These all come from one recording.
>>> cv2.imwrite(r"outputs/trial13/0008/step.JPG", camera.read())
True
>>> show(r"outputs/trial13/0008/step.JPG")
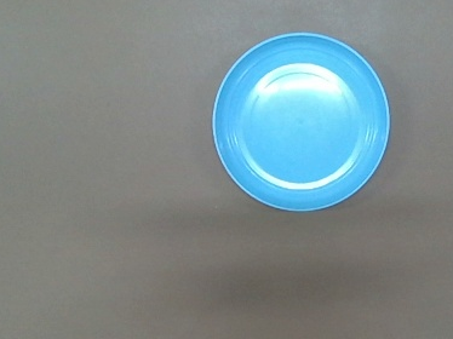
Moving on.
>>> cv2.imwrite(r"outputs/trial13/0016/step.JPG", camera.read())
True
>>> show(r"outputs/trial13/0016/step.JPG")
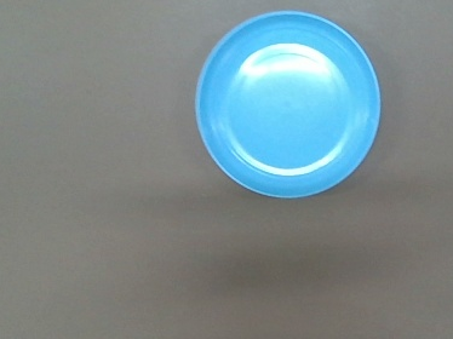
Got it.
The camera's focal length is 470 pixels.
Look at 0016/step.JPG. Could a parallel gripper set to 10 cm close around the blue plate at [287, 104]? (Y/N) N
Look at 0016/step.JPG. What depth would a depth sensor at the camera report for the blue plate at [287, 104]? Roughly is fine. 52 cm
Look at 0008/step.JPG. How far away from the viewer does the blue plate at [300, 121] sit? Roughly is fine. 54 cm
